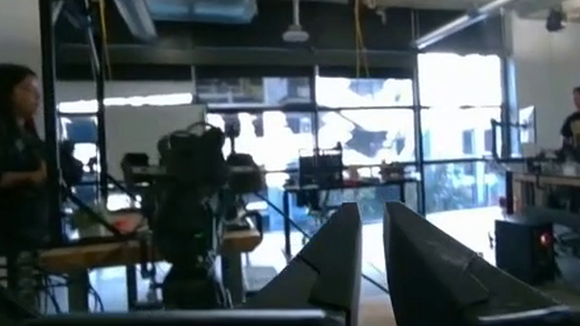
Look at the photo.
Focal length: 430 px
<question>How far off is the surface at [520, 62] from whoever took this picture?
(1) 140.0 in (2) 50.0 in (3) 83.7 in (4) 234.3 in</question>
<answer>1</answer>
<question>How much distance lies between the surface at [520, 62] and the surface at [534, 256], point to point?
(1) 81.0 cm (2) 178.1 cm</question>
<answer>2</answer>
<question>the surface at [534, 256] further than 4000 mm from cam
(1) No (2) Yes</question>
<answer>1</answer>
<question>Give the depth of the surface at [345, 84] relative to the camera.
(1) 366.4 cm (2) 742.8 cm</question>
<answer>1</answer>
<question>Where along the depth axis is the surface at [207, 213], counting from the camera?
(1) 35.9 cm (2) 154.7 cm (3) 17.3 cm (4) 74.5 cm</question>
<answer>4</answer>
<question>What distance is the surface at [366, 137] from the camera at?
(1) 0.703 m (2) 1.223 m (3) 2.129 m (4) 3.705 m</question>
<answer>4</answer>
